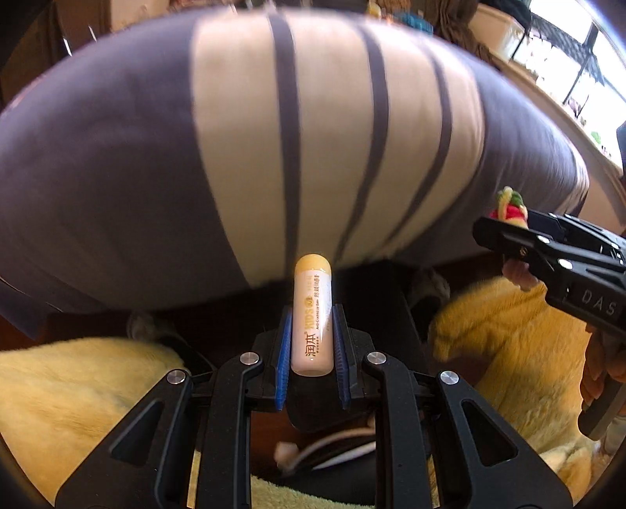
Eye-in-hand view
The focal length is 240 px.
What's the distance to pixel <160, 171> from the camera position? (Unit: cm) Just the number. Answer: 10.1
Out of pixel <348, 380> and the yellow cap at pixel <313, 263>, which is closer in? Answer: pixel <348, 380>
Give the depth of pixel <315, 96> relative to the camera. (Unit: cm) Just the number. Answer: 10.1
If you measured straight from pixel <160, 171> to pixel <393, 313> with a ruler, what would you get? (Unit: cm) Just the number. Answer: 30.2
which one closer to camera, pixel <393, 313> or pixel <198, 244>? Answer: pixel <198, 244>
